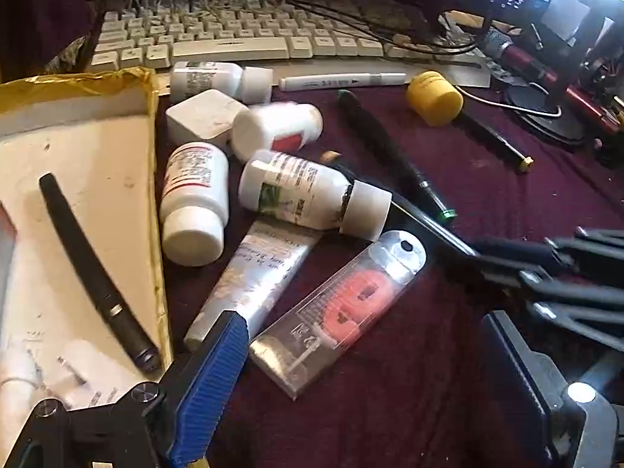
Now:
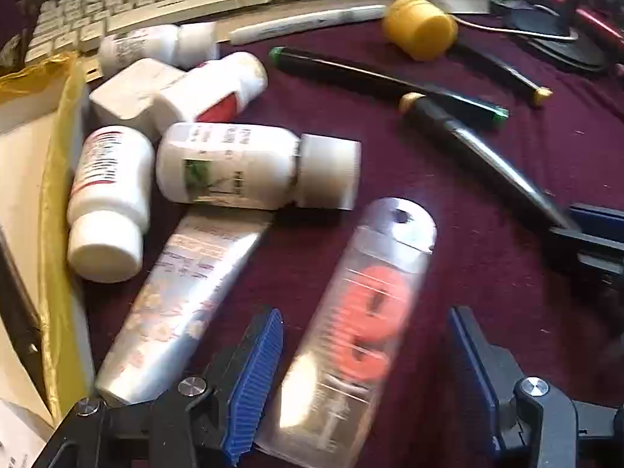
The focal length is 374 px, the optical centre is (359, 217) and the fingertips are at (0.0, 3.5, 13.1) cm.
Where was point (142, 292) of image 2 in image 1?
[227, 273]
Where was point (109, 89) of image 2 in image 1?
[185, 109]
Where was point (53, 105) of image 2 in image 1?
[124, 111]
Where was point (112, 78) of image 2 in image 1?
[186, 100]
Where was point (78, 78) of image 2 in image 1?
[155, 92]
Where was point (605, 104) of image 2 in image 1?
[579, 173]
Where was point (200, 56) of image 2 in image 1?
[259, 96]
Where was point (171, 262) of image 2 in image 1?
[249, 254]
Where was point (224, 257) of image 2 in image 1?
[290, 257]
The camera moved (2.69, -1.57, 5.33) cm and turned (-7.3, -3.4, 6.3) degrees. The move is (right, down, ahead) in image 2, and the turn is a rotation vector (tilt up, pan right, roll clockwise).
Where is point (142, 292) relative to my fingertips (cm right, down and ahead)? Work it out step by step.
Same point in image 1: (227, 273)
Lens distortion: too large to triangulate
Estimated depth ≈ 11.3 cm
Right of the camera ≈ -7.6 cm
Down from the camera ≈ 2.6 cm
From the fingertips = (right, down, depth) - fingertips = (-7.6, 2.6, 11.3) - (0.0, 3.5, 13.1) = (-7.6, -0.9, -1.8) cm
Between the fingers? no
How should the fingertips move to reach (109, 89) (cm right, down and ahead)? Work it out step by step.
Same point in image 1: (185, 109)
Lens distortion: too large to triangulate
Estimated depth ≈ 16.4 cm
Right of the camera ≈ -13.8 cm
Down from the camera ≈ -7.1 cm
From the fingertips = (right, down, depth) - fingertips = (-13.8, -7.1, 16.4) - (0.0, 3.5, 13.1) = (-13.8, -10.6, 3.3) cm
Between the fingers? no
